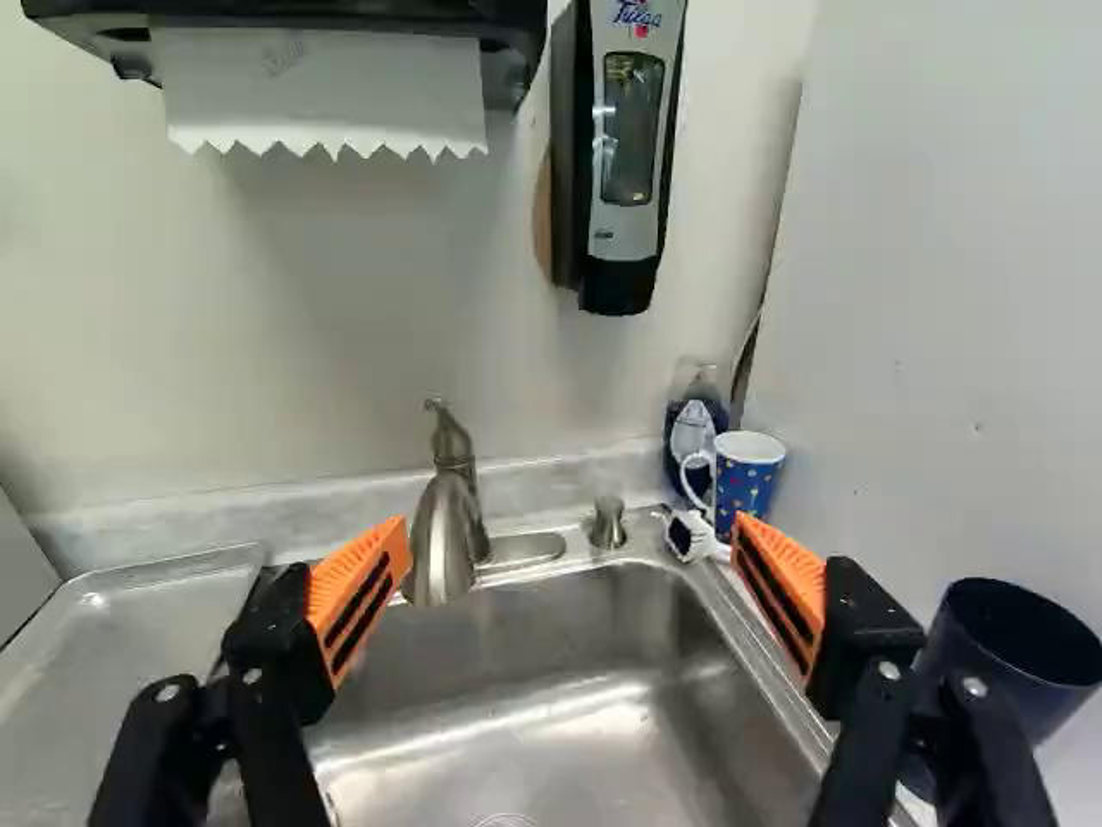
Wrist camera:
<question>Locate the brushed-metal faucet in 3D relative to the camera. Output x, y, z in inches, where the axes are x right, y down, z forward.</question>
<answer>(-3.4, 3.3, 11.9)</answer>
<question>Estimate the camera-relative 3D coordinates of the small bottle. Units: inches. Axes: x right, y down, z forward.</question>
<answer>(7.1, -0.8, 22.4)</answer>
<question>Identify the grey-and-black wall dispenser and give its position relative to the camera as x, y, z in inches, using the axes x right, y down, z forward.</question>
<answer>(1.8, -13.3, 14.2)</answer>
